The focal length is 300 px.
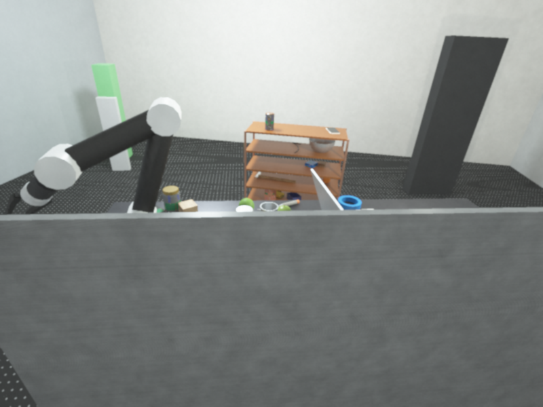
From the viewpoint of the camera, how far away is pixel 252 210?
1067 millimetres

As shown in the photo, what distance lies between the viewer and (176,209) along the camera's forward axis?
123.1 cm

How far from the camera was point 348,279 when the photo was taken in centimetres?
70.6

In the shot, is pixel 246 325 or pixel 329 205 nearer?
pixel 246 325

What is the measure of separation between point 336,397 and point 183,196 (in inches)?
87.42

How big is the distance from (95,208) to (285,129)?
5.725ft

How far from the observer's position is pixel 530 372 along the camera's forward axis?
0.993 metres

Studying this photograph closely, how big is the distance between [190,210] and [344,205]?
2.195ft

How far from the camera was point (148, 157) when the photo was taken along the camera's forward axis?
33.64 inches

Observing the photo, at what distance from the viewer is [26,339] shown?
2.309 ft

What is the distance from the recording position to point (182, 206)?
3.919ft

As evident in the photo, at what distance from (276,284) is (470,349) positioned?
0.667 metres

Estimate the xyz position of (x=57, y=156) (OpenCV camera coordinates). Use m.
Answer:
(-0.505, -0.111, 0.702)

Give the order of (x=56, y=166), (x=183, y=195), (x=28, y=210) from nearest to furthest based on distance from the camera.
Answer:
(x=56, y=166), (x=28, y=210), (x=183, y=195)

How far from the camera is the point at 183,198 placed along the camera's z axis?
2761 millimetres

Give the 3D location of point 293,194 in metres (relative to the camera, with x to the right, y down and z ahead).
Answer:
(0.186, -0.077, 2.512)

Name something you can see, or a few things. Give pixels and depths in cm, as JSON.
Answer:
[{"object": "jar", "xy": [171, 199], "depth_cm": 119.8}]

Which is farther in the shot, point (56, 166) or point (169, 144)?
point (169, 144)
